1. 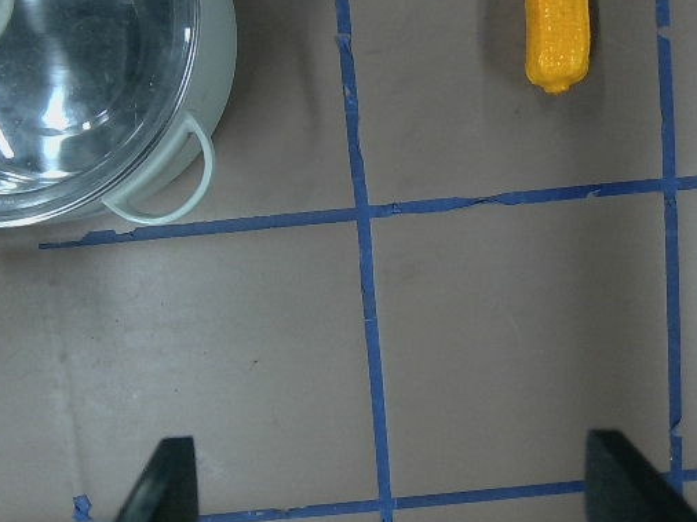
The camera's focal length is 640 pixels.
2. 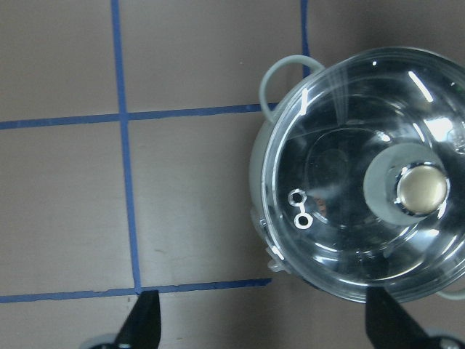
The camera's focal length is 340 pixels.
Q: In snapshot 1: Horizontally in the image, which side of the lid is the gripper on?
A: right
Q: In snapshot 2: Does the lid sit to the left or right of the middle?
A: right
